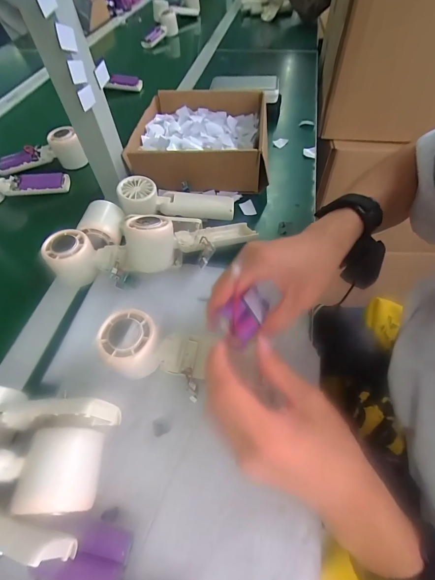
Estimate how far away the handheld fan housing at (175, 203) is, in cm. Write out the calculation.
Edge pixels: (116, 194), (233, 201)
Real size ≈ 16.9 cm
Apparent size = √((233 − 116)² + (201 − 194)²) = 117 px
Focal length ≈ 290 px
Depth = focal length × real size ÷ apparent size = 290 × 16.9 ÷ 117 = 41.9 cm
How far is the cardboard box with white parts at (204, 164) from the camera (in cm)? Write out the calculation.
Edge pixels: (122, 152), (268, 152)
Real size ≈ 25.3 cm
Apparent size = 268 − 122 = 146 px
Depth = focal length × real size ÷ apparent size = 290 × 25.3 ÷ 146 = 50.3 cm
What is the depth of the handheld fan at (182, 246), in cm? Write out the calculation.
Edge pixels: (124, 236), (257, 236)
Real size ≈ 16.8 cm
Apparent size = 257 − 124 = 133 px
Depth = focal length × real size ÷ apparent size = 290 × 16.8 ÷ 133 = 36.6 cm
